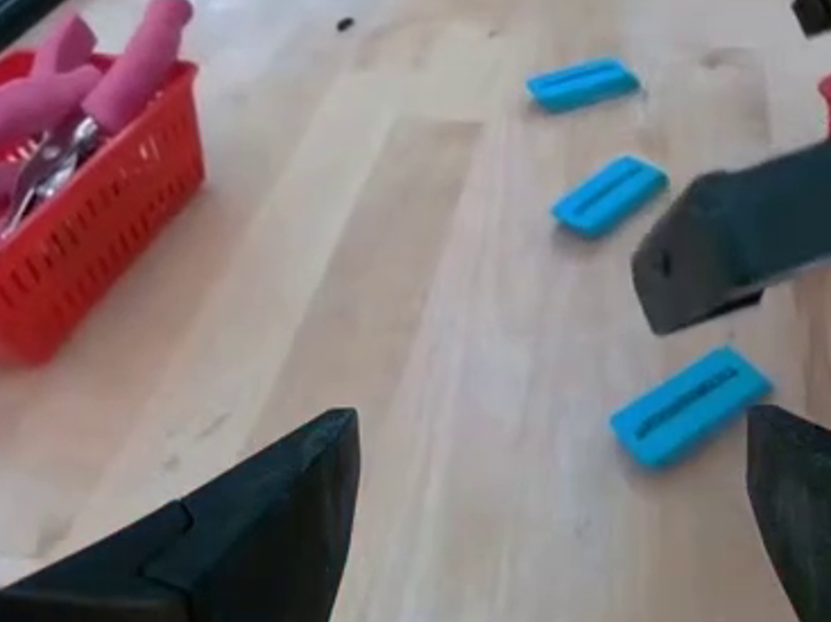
> If the picture were mirrored top-to-bottom, would the light-blue block seen at column 598, row 80 then sit nearer the top edge than the blue eraser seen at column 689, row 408?
no
> From the camera's own point of view, is the blue eraser toward its right or left?
right
> If a lamp at the camera lit two equally pale objects, which would get less light, the blue eraser or the light-blue block seen at column 598, row 80?
the light-blue block
> Which of the light-blue block seen at column 598, row 80 or the blue eraser has the larger y coordinate if y increases upward in the image?
the light-blue block
